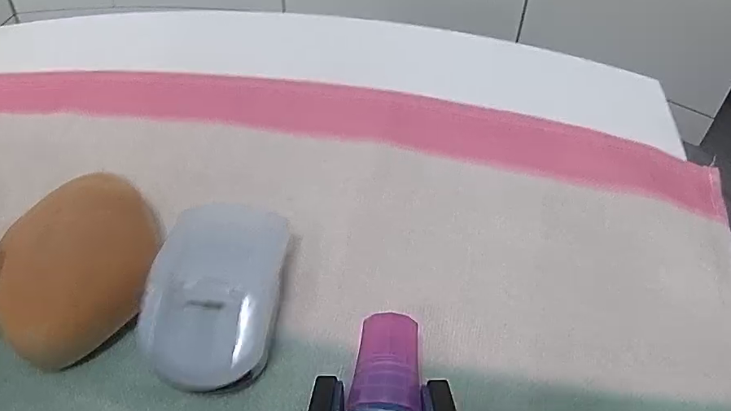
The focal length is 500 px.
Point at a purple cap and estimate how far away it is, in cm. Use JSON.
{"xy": [387, 363], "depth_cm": 11.9}
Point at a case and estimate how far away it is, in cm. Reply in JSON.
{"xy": [213, 311], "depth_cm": 12.9}
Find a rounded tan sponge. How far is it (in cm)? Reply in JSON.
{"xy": [74, 277], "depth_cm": 12.7}
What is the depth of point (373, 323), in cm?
13.3
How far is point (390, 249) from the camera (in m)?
0.156
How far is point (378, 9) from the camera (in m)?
0.874
